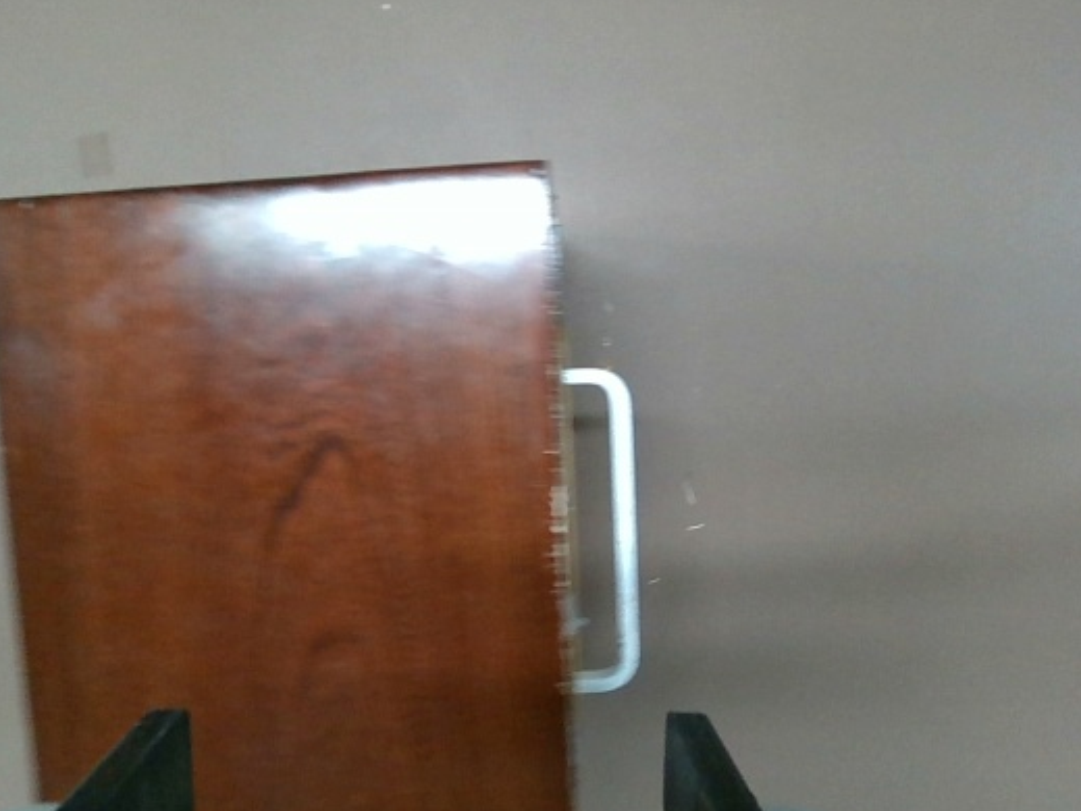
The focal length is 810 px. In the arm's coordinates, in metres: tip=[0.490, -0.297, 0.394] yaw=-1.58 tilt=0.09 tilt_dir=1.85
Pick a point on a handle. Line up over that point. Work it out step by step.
Handle: pixel (605, 678)
Spot straight below the gripper: (493, 518)
Offset right in the picture ≈ 0.052 m
Offset up in the picture ≈ -0.096 m
Picture right, in the arm's axes = (cos(yaw), sin(yaw)) = (cos(-1.58), sin(-1.58)) = (-0.009, -1.000)
Picture up, in the arm's axes = (-sin(yaw), cos(yaw)) = (1.000, -0.009)
Move = offset right * picture right + offset up * picture up = 0.052 * (-0.009, -1.000) + (-0.096) * (1.000, -0.009) = (-0.096, -0.051) m
New position = tip + move = (0.490, -0.297) + (-0.096, -0.051) = (0.394, -0.348) m
Length of the move = sqrt((-0.096)^2 + (-0.051)^2) = 0.109 m
Lined up before the move (within 0.02 m)? 0.109 >= 0.02, so no
